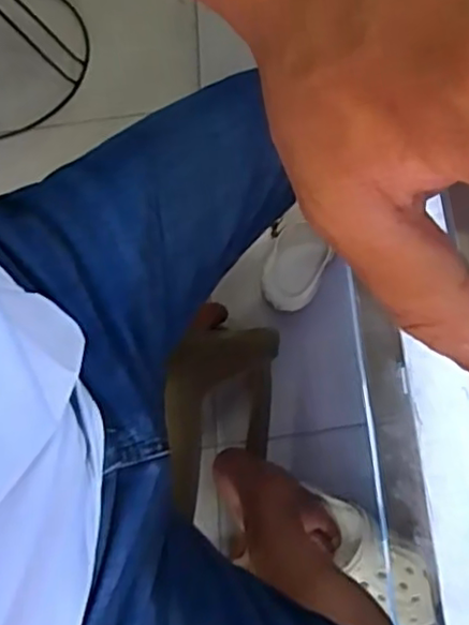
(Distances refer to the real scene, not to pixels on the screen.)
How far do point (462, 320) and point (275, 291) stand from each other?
0.935m

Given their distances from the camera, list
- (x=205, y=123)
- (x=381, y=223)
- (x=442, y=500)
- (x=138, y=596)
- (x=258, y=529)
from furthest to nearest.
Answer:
(x=258, y=529) → (x=205, y=123) → (x=138, y=596) → (x=442, y=500) → (x=381, y=223)

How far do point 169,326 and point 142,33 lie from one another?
0.833 metres

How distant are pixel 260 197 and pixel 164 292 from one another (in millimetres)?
124

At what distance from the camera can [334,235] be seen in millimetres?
140

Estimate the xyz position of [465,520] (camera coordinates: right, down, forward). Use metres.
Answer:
(0.144, 0.124, 0.411)

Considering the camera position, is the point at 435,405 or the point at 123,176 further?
the point at 123,176

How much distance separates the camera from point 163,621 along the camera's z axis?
540 millimetres

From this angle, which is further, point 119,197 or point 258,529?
point 258,529

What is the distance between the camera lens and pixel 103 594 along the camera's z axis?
0.527 meters

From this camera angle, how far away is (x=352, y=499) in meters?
0.999

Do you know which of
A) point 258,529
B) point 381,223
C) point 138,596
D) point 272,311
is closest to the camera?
point 381,223

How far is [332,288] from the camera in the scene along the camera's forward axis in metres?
1.057

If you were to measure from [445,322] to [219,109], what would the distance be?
1.709ft

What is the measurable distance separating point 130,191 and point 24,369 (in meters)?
0.236

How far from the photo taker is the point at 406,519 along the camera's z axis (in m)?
0.983

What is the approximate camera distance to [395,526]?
983mm

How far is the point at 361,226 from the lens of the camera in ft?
0.444

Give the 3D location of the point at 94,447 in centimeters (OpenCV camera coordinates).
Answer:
(-9.3, 8.6, 51.4)

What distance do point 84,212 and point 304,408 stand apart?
1.945ft

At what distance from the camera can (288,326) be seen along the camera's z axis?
3.557ft

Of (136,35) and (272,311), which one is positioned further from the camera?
(136,35)

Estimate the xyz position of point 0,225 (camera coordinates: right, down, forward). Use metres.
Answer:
(-0.195, -0.082, 0.581)
